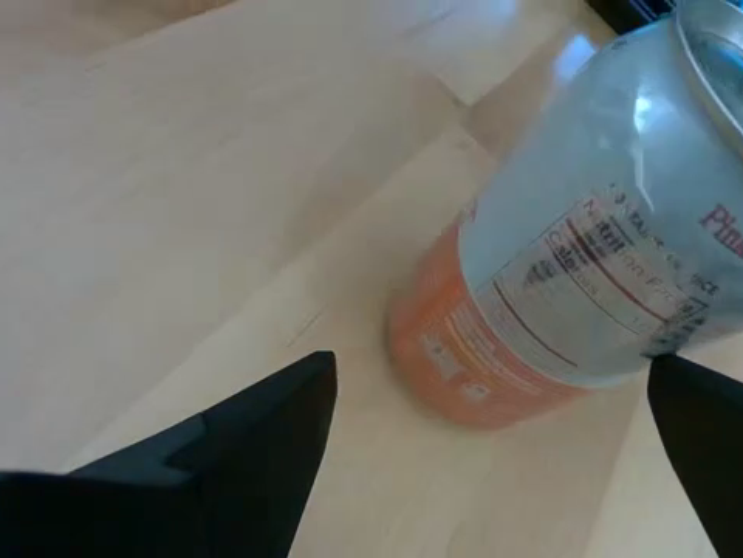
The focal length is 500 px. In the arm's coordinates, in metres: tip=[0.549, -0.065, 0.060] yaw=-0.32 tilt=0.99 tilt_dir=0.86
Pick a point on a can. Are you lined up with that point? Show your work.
Can: pixel (626, 233)
Where the gripper would land if lowered straight down: (381, 432)
Offset right in the picture ≈ 0.006 m
Offset up in the picture ≈ 0.017 m
Picture right, in the arm's axes = (cos(yaw), sin(yaw)) = (cos(-0.32), sin(-0.32)) = (0.949, -0.315)
Picture up, in the arm's axes = (-sin(yaw), cos(yaw)) = (0.315, 0.949)
Move = offset right × picture right + offset up × picture up = 0.006 × (0.949, -0.315) + 0.017 × (0.315, 0.949) = (0.011, 0.014) m
New position = tip + move = (0.549, -0.065) + (0.011, 0.014) = (0.560, -0.051) m
Distance to move = √(0.011² + 0.014²) = 0.018 m
Lined up (within 0.02 m)? 0.018 < 0.02, so yes
